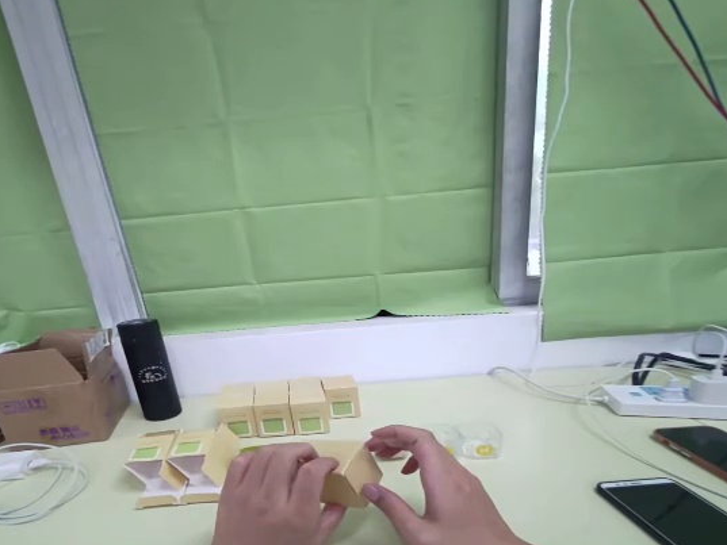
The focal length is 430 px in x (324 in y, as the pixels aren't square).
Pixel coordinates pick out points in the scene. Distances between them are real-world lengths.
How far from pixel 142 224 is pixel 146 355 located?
34.2 cm

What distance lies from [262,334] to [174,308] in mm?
203

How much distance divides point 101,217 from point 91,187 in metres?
0.07

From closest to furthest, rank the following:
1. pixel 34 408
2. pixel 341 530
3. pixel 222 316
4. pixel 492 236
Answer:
pixel 341 530 < pixel 34 408 < pixel 222 316 < pixel 492 236

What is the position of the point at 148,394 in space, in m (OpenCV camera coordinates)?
(-0.356, 0.268, 0.642)

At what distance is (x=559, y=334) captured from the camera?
836 mm

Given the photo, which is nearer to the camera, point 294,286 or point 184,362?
point 184,362

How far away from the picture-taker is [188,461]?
0.47 m

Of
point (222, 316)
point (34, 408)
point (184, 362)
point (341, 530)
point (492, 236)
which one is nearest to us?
point (341, 530)

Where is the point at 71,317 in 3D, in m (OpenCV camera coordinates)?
(-0.584, 0.115, 0.772)

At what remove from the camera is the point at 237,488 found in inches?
12.00

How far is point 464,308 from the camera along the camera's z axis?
0.91 meters

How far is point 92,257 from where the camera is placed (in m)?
0.74

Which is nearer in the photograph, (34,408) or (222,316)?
(34,408)

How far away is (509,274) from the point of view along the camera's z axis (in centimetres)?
91.7

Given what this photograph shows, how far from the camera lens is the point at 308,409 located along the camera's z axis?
0.58m

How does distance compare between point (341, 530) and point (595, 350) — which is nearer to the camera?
point (341, 530)

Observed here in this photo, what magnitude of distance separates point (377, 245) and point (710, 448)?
66.2cm

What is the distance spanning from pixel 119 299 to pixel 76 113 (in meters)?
0.42

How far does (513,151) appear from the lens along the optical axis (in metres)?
0.86

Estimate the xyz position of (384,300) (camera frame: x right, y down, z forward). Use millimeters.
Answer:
(37, 80, 898)

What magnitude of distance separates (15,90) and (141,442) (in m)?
0.77

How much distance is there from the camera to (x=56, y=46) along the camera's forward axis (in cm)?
69.1
